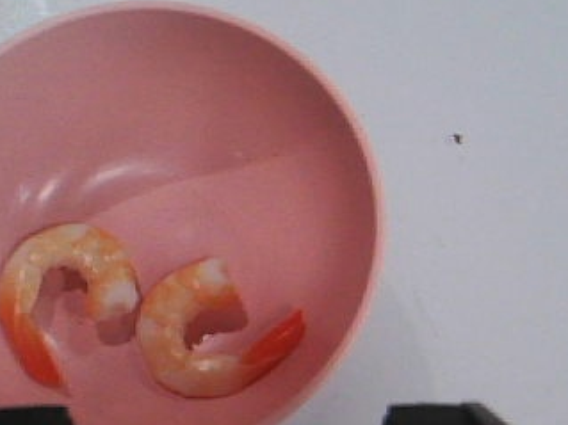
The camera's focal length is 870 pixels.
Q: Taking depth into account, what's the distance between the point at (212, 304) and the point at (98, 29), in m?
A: 0.090
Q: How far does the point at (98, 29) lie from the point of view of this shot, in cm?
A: 25.5
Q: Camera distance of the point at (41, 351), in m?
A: 0.257
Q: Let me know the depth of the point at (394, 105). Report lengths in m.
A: 0.309
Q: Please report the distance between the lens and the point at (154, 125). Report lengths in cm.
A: 28.3
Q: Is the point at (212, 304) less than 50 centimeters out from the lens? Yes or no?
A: yes
